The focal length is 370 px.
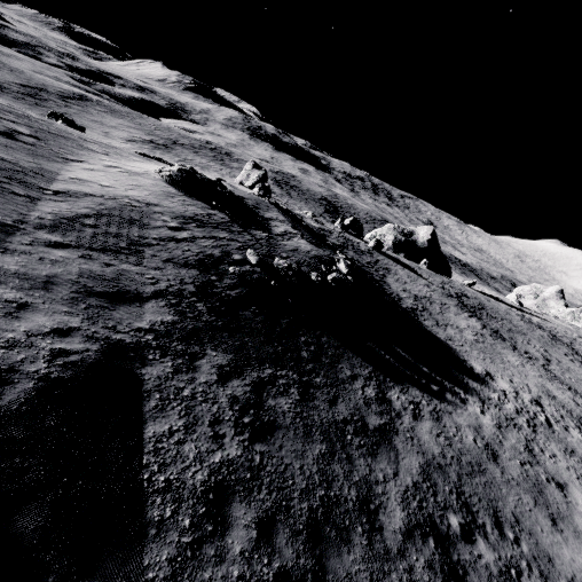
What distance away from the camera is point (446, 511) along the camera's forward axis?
10.7m

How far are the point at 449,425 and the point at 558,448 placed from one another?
7.33 meters

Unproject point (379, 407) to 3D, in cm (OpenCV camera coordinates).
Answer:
(328, 426, 1391)

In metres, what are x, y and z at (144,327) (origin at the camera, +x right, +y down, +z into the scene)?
(-4.13, 1.00, 10.39)

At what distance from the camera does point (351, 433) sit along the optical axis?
11554 mm

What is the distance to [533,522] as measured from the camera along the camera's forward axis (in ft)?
40.3

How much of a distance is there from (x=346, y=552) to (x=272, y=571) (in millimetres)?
1984

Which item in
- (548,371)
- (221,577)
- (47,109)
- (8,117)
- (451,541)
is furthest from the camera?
(47,109)

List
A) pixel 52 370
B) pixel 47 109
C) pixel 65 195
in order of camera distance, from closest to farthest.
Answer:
pixel 52 370
pixel 65 195
pixel 47 109

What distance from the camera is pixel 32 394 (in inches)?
244

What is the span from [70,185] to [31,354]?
431 inches

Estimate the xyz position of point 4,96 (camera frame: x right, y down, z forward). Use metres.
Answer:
(-38.54, -26.14, 47.13)

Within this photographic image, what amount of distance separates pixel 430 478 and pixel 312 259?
13.0 m

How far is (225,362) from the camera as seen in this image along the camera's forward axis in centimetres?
1104

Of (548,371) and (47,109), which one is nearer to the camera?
(548,371)

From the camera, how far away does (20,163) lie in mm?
14321

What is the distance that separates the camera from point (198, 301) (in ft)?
42.6

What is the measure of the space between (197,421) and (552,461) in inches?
657

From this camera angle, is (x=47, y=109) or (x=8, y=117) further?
(x=47, y=109)

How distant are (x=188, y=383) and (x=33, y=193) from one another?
32.3 feet

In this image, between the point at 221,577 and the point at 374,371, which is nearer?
the point at 221,577

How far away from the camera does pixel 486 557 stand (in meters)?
9.96

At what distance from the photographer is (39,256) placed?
10.2 metres
